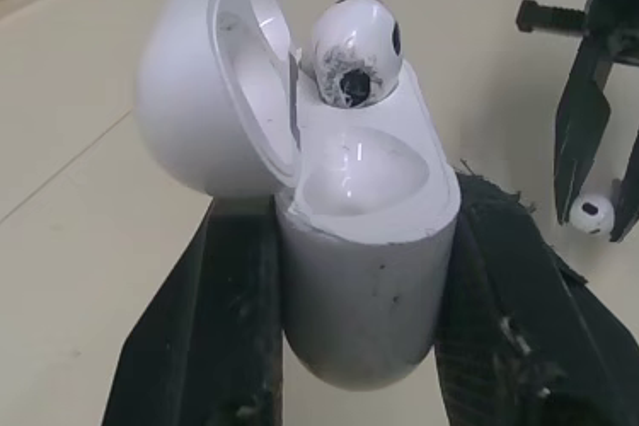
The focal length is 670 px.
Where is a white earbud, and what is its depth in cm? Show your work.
Position in the image: (593, 210)
Opposite edges: (569, 214), (614, 214)
Apparent size = 614 - 569 = 45 px
Physical size ≈ 1.4 cm
Depth = focal length · physical size / apparent size = 670 · 1.4 / 45 = 20.8 cm
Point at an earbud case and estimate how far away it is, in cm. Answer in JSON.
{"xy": [234, 120], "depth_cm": 6.7}
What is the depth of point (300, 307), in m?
0.075
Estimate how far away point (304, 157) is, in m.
0.076
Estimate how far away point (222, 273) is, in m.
0.065
